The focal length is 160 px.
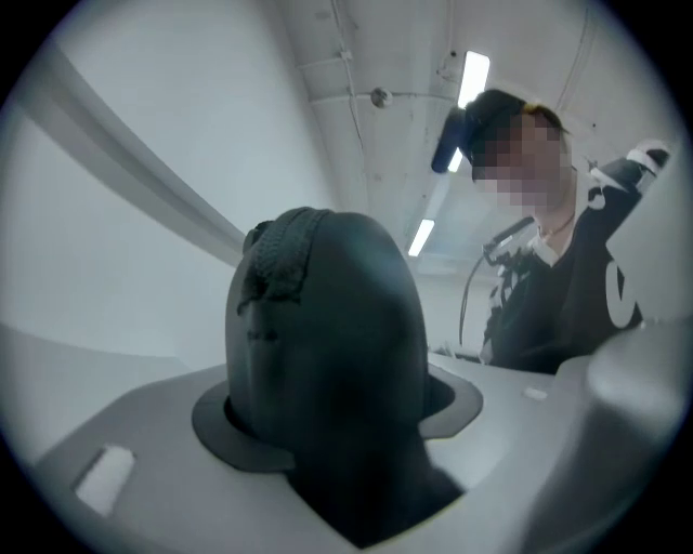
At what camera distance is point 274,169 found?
1021 mm

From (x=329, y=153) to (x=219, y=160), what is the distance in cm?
179.4

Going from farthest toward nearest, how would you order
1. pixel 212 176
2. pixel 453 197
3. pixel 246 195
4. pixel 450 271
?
pixel 450 271, pixel 453 197, pixel 246 195, pixel 212 176

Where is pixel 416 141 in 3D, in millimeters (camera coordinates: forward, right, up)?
(1617, 900, 1665)

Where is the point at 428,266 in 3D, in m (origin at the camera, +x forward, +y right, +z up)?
(4.027, 2.207, 0.188)

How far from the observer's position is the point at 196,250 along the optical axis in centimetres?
69.0

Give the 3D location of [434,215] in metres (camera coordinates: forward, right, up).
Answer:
(2.789, 1.719, 1.107)

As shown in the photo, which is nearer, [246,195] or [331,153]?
[246,195]

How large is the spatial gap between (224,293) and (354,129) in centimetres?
217.2

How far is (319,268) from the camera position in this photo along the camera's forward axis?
6.5cm

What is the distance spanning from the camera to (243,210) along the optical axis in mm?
815

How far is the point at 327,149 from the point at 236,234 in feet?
5.98

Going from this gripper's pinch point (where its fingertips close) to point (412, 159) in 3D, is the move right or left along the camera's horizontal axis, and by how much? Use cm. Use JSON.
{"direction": "right", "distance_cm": 92.0}

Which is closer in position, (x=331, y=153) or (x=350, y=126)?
(x=350, y=126)

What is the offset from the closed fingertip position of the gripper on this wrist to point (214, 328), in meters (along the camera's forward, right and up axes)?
(0.693, -0.782, -0.274)

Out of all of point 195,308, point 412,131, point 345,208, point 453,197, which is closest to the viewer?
point 195,308

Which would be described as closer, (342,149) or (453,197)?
(342,149)

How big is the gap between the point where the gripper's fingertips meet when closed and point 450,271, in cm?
465.5

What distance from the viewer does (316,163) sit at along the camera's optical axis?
1.71 meters

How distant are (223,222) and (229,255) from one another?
24.3 centimetres

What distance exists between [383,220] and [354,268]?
343.6cm

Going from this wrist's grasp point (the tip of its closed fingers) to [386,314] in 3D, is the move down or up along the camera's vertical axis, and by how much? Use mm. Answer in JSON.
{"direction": "up", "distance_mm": 37}

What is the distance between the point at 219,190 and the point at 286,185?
0.66 m

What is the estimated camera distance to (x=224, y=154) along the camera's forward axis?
609 millimetres

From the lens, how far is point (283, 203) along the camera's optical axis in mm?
1193

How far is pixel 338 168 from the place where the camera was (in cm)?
216.6

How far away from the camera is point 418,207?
8.890 ft
